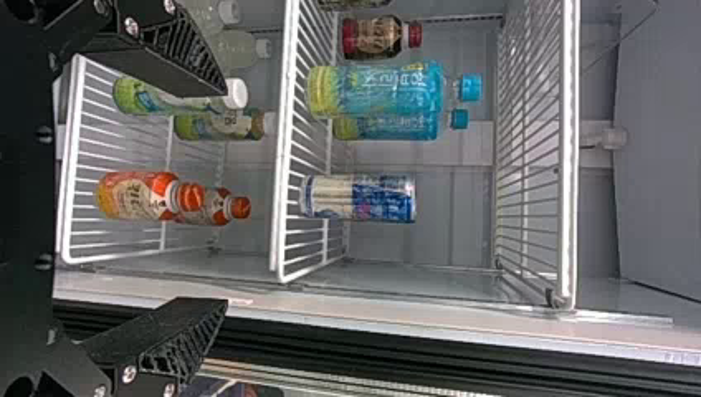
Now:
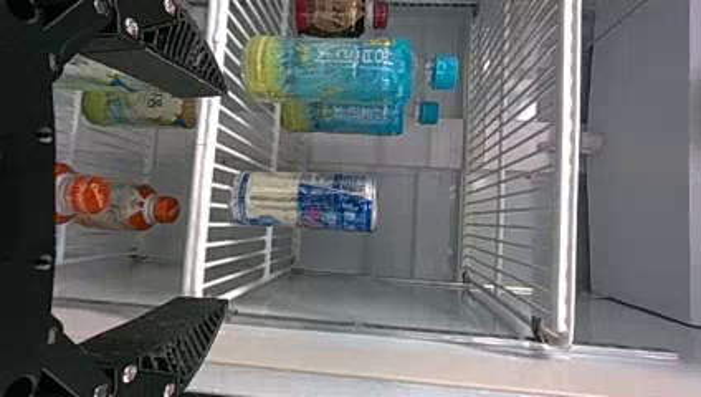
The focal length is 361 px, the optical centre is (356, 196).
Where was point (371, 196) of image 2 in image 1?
[410, 192]
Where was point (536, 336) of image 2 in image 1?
[549, 303]
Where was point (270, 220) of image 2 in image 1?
[330, 213]
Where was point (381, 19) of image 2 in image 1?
[415, 38]
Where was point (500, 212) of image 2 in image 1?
[524, 204]
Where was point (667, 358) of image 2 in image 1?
[662, 321]
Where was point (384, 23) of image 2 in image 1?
[418, 42]
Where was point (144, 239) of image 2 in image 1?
[219, 233]
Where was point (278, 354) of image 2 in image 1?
[343, 309]
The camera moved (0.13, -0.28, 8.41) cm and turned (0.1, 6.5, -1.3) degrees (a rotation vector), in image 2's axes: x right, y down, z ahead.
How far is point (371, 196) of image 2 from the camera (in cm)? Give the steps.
In image 1: (410, 192)
Lens distortion: small
Without the rotation = (410, 192) rotated by (-0.1, -6.5, 1.3) degrees = (369, 193)
Disparity in y = 193 − 196 = -3 px, too small to triangulate
Depth by eye ≈ 32.5 cm
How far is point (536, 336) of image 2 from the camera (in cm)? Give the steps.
In image 1: (549, 303)
Lens distortion: small
Without the rotation = (549, 303) rotated by (-0.1, -6.5, 1.3) degrees = (497, 302)
Disparity in x = 497 − 536 = -39 px
Pixels from centre = 497 − 356 = 141 px
Depth = (focal length × move right − pixels from centre × move ahead) / disparity = (361 × 0.13 − 141 × 8.41) / (-39) = (46.93 − 1185.81) / (-39) = -1138.88 / (-39) = 29.2 cm
